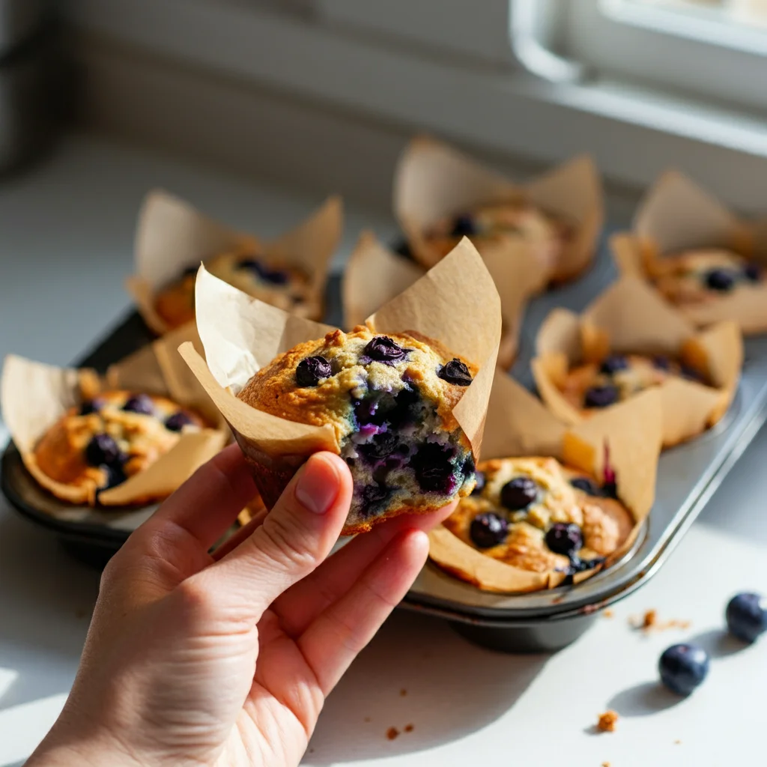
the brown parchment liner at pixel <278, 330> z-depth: 563 mm
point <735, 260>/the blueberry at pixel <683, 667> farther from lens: point <735, 260>
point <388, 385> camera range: 503 mm
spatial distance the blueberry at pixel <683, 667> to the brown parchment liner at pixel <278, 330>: 164 mm
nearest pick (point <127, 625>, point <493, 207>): point <127, 625>
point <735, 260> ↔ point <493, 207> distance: 106 mm
